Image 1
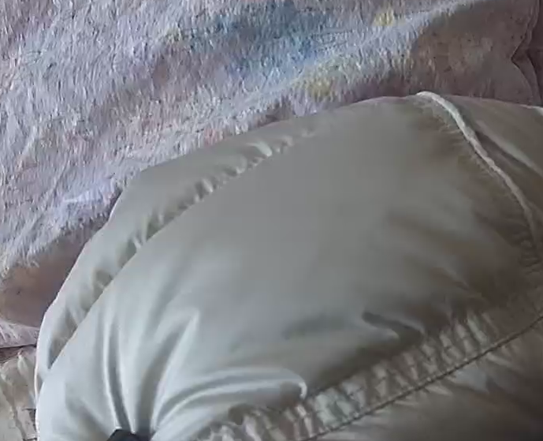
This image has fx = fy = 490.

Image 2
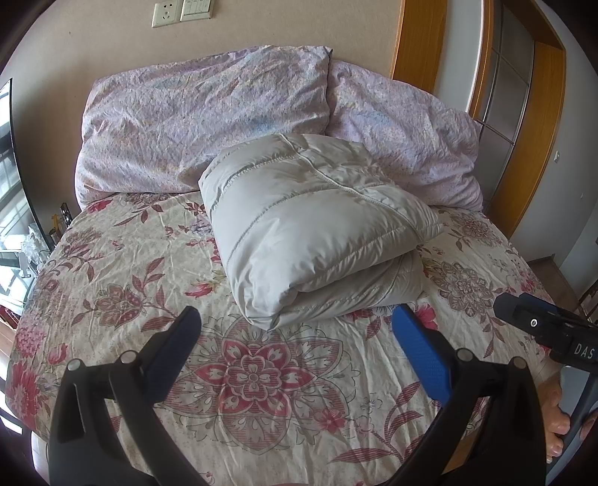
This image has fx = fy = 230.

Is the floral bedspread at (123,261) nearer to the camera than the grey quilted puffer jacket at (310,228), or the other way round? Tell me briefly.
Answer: The grey quilted puffer jacket, by the look of it.
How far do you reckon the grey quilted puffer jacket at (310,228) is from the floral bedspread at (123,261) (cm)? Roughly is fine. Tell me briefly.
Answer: Approximately 29 cm.
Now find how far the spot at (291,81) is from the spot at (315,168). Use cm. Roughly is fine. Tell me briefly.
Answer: That's roughly 25 cm.
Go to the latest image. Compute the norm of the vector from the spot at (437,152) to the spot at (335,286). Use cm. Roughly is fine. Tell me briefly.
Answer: Approximately 48 cm.
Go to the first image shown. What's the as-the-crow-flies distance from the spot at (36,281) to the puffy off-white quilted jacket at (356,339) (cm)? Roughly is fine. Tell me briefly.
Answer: The distance is about 19 cm.
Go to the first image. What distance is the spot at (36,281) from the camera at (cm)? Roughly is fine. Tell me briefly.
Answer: Roughly 23 cm from the viewpoint.
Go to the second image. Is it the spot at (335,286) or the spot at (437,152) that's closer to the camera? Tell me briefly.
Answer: The spot at (335,286) is the nearer one.
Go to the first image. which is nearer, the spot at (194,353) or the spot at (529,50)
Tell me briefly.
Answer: It looks like the spot at (194,353) is nearer.
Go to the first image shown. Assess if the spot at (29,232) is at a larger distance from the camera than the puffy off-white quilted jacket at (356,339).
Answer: yes
